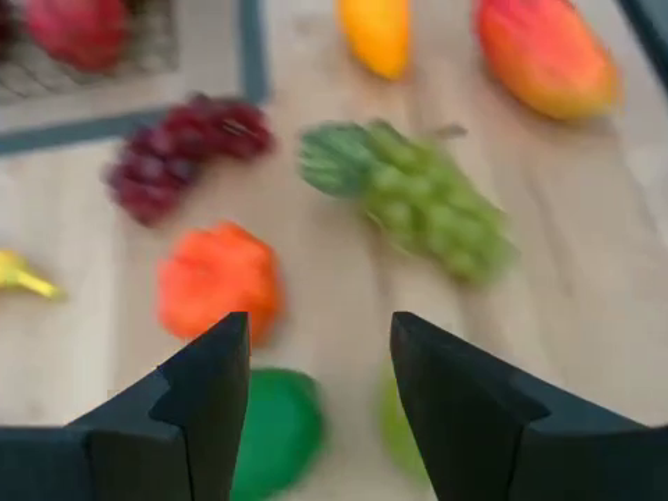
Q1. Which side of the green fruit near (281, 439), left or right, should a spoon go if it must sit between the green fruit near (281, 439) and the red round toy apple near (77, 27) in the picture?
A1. left

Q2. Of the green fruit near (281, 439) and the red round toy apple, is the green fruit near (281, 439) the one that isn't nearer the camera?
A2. no

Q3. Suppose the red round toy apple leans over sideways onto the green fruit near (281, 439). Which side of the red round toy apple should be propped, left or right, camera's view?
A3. right

